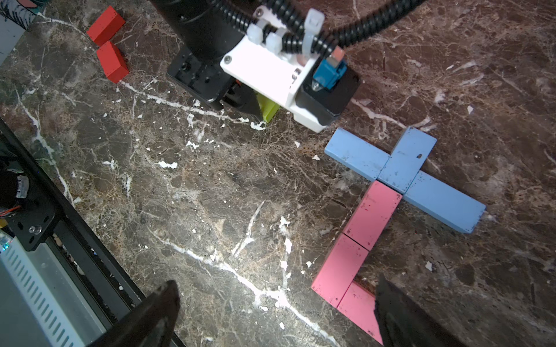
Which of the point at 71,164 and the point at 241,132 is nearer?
the point at 241,132

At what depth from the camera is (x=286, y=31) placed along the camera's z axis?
0.119 metres

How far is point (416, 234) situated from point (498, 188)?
0.281 ft

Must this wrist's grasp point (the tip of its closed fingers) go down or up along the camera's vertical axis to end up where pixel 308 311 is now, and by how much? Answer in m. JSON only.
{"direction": "down", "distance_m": 0.079}

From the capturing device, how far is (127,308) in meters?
0.249

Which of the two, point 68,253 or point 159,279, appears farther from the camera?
point 68,253

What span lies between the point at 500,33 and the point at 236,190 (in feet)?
1.095

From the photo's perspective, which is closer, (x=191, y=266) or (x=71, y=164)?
(x=191, y=266)

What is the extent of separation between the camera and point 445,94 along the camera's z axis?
21.2cm

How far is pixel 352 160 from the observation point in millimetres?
206

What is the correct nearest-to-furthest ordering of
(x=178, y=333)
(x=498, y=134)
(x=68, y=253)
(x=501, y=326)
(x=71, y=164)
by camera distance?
(x=501, y=326), (x=498, y=134), (x=178, y=333), (x=68, y=253), (x=71, y=164)

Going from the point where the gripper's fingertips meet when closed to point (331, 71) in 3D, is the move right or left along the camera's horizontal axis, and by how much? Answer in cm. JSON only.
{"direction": "right", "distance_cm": 3.3}

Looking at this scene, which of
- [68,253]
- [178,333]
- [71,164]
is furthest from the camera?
[71,164]

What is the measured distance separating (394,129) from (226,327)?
0.279 m

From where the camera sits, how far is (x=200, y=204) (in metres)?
0.251

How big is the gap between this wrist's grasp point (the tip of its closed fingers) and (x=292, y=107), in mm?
110

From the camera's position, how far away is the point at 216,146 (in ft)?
0.856

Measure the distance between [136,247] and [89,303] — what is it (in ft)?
0.312

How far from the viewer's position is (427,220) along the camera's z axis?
0.196m

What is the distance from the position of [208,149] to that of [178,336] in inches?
8.44

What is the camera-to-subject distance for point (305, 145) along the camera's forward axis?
0.235 m

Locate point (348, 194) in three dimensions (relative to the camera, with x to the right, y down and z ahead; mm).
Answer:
(81, 17, 216)

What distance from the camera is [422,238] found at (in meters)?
0.194

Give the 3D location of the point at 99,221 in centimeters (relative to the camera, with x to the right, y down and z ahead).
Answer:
(-25.4, 5.8, 28.1)

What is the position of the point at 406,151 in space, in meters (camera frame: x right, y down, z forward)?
(0.132, -0.025, 0.197)

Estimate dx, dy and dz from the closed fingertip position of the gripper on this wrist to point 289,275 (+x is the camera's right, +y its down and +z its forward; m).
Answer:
(0.015, 0.049, 0.119)

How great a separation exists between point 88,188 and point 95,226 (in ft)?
0.190
